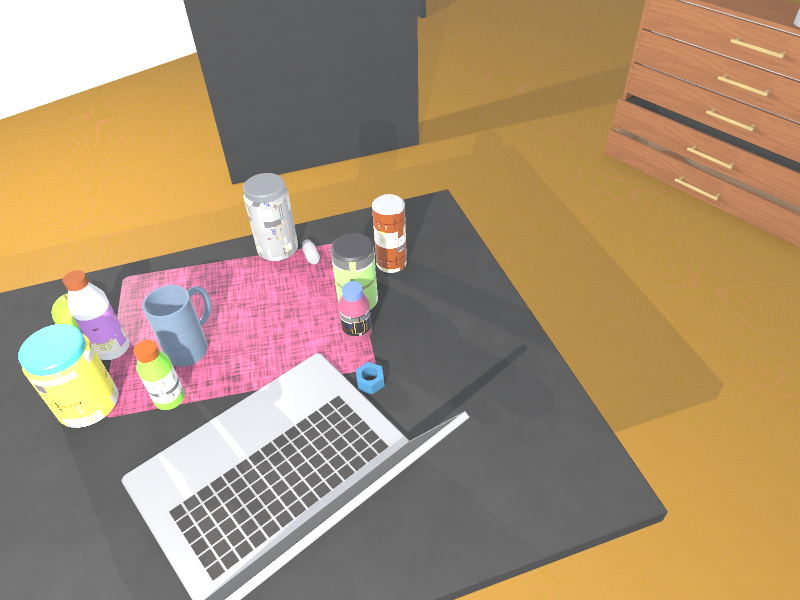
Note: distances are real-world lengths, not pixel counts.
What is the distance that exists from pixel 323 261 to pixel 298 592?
0.566 m

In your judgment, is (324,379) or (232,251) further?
(232,251)

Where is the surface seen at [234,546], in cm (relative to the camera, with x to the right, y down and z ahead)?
(-19.7, 29.3, 74.8)

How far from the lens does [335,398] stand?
89.2cm

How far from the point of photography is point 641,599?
1.321m

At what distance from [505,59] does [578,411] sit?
261.6 centimetres

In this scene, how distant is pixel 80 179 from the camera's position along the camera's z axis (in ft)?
8.151

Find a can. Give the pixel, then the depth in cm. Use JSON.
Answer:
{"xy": [389, 232], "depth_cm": 102.2}

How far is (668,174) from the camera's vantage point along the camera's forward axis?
229.6cm

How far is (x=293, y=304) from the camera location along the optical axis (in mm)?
1044

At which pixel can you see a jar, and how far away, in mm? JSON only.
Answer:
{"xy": [68, 375], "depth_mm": 812}

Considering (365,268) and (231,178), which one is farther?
(231,178)

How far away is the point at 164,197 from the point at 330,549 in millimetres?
1944

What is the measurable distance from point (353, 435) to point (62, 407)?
1.289ft

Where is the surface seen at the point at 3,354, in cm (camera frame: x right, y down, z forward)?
(-62.3, 8.6, 98.8)

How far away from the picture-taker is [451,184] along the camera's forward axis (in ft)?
7.820

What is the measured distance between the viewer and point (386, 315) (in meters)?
1.021

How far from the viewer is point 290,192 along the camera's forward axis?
2.380 m

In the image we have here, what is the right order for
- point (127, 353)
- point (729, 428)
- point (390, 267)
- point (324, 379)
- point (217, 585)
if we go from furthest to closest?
point (729, 428), point (390, 267), point (127, 353), point (324, 379), point (217, 585)
